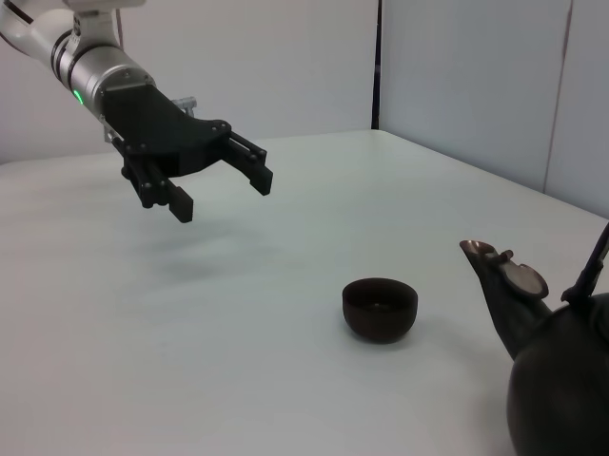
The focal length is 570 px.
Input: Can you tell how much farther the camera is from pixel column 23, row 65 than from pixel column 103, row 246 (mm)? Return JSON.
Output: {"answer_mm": 260}
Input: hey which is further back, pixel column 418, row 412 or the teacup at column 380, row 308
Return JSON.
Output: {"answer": "teacup at column 380, row 308"}
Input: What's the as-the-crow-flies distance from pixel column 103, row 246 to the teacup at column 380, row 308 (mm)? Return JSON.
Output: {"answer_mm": 292}
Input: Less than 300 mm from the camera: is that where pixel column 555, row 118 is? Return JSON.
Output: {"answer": false}
